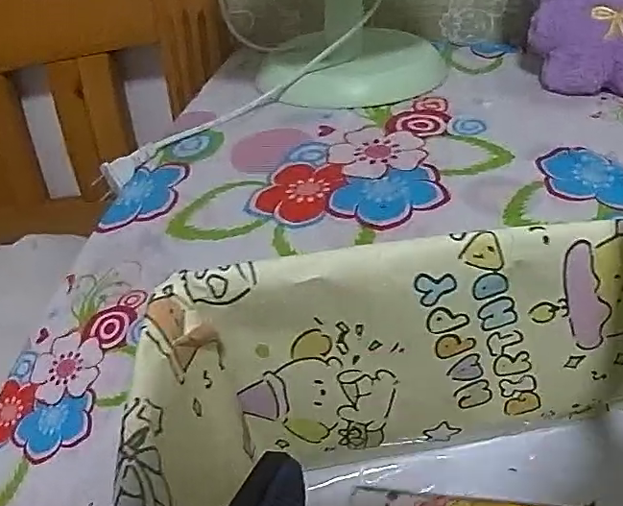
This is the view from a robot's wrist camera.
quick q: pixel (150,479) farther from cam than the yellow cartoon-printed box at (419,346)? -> No
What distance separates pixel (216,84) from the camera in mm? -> 546 mm
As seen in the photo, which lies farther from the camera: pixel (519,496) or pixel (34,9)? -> Pixel (34,9)
